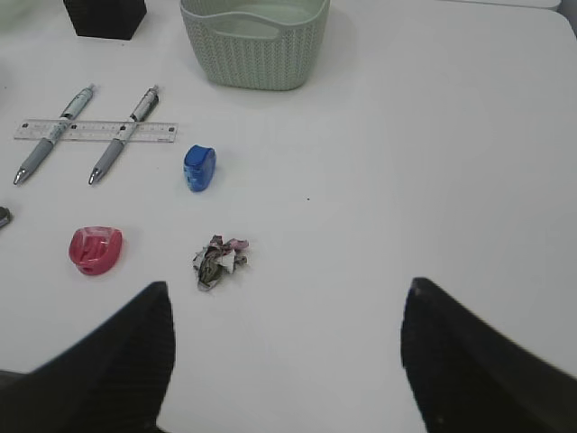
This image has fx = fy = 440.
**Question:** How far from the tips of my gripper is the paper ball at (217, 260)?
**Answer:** Estimated at 243 mm.

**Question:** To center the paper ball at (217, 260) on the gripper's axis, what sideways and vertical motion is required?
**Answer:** It's 52 mm to the left and 118 mm down.

